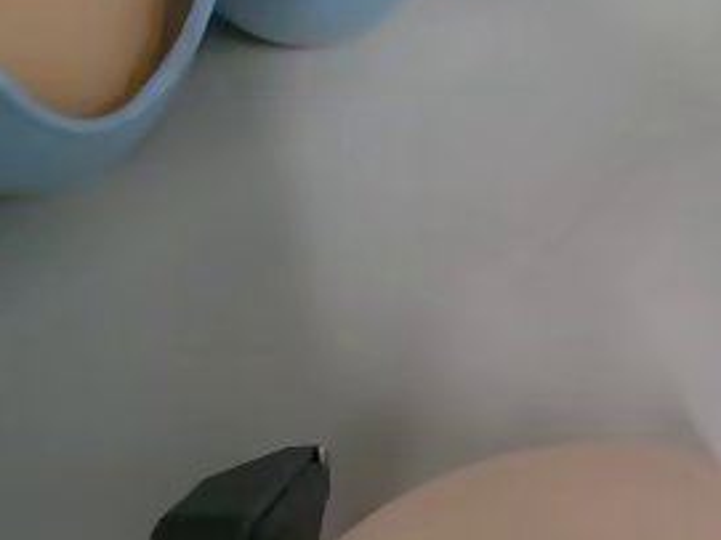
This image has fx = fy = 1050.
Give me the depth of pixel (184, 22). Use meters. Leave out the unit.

0.119

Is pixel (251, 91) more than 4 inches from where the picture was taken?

yes

